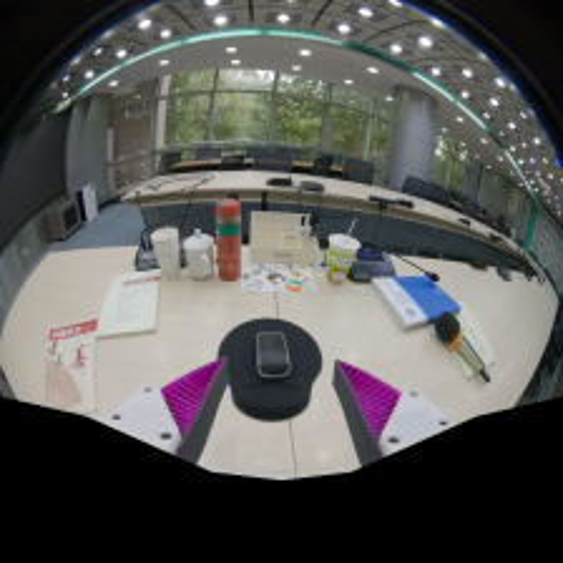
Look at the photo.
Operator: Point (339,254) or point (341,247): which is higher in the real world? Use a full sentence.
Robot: The one that's higher is point (341,247).
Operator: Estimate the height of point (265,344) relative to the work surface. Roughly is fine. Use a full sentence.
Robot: Point (265,344) is 17 mm above the work surface.
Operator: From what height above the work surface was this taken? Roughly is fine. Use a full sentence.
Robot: The camera is 380 mm above the work surface.
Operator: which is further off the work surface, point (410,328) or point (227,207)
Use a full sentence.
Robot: The one that's higher is point (227,207).
